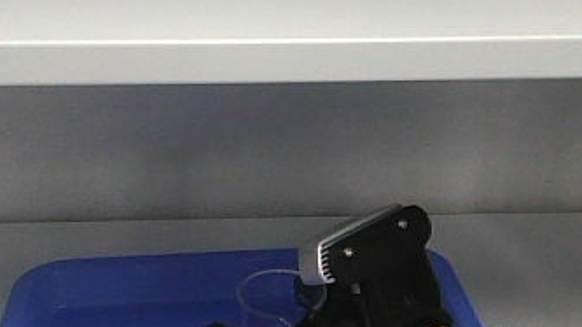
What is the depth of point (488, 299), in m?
0.680
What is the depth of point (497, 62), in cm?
36.8
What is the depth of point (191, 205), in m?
0.807
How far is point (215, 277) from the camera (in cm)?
66.9
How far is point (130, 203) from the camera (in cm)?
79.8
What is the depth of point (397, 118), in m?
0.774
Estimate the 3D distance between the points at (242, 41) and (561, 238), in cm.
49.3
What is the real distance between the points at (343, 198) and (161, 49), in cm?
46.4
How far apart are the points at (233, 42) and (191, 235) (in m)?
0.425
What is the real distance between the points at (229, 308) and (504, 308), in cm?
21.4
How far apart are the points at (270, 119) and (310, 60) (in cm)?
40.7
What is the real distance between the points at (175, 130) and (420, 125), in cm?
22.0
